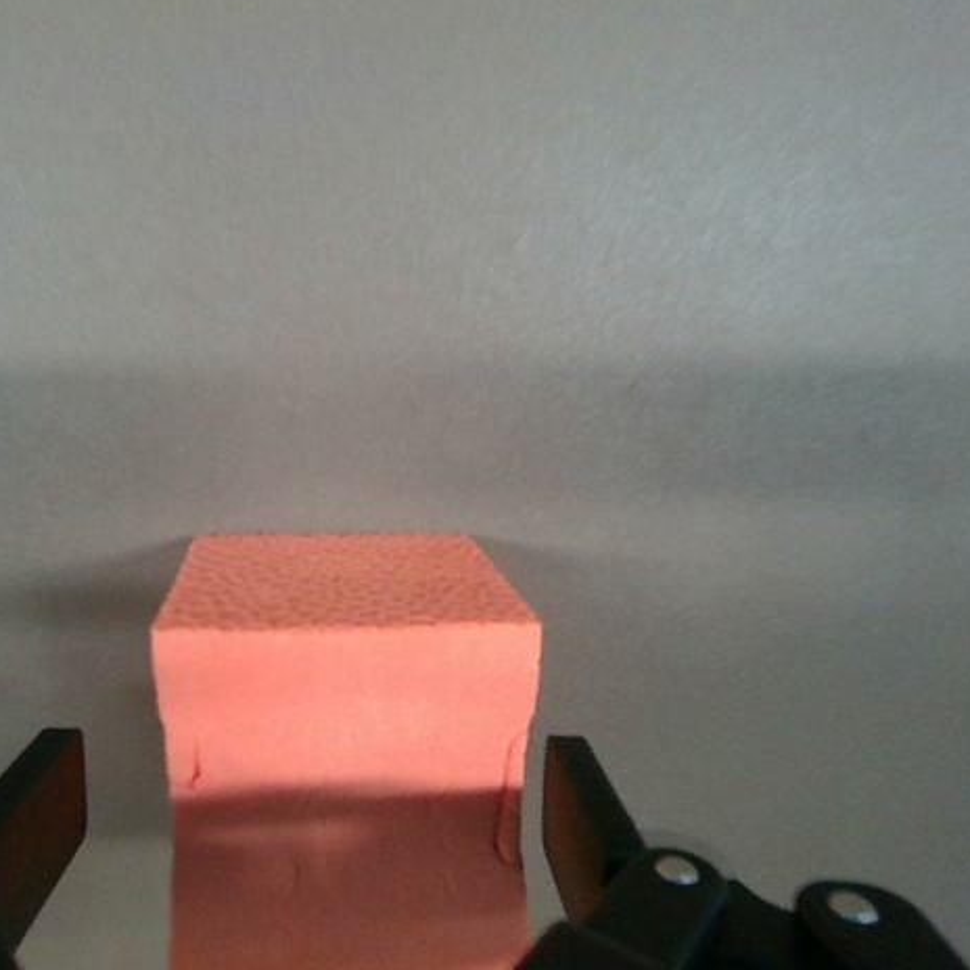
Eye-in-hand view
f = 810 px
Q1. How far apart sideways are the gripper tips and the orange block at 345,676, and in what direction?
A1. right 7 millimetres

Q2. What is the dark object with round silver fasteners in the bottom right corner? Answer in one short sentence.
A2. It is part of the gripper, with one of its jaws.

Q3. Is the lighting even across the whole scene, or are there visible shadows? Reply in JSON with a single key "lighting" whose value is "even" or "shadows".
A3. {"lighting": "shadows"}

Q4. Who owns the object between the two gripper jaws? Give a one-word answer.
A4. Unknown

